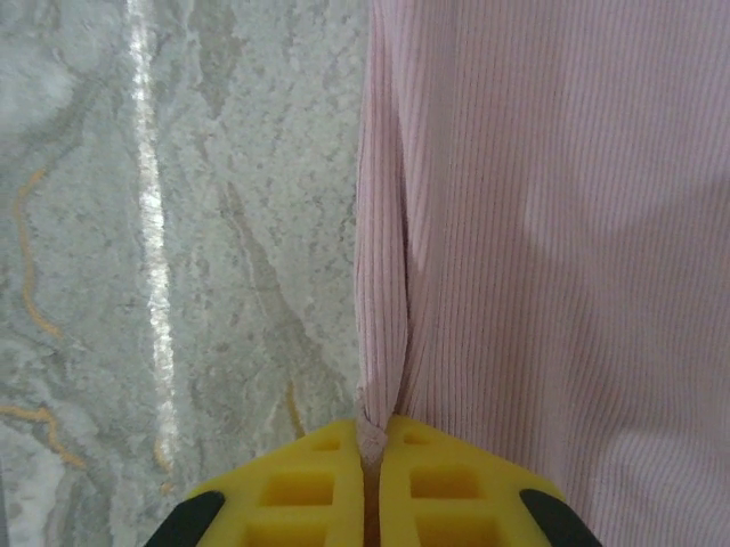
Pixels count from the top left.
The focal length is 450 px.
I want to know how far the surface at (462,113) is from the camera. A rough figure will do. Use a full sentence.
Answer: The z-distance from the camera to the surface at (462,113) is 10 cm.
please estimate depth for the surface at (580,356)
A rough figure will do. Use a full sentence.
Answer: From where the picture was taken, the surface at (580,356) is about 10 cm away.
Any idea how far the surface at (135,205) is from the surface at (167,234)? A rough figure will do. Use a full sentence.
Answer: The straight-line distance between the surface at (135,205) and the surface at (167,234) is 1 cm.
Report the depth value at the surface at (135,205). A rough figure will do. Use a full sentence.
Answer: Measured from the camera, the surface at (135,205) is 9 cm away.
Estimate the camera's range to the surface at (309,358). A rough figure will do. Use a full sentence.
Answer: Seen from the camera, the surface at (309,358) lies at a depth of 10 cm.
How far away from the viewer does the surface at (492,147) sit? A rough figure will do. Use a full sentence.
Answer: The photo places the surface at (492,147) at a depth of 10 cm.
